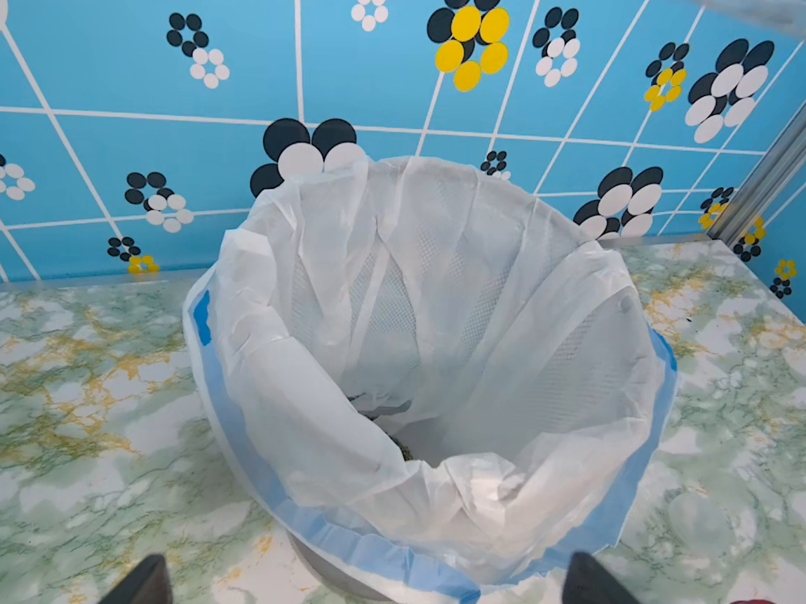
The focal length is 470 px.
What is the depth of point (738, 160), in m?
0.768
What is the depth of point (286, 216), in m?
0.293
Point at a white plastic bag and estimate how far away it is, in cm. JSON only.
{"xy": [417, 300], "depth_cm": 41.9}
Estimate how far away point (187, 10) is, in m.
0.440
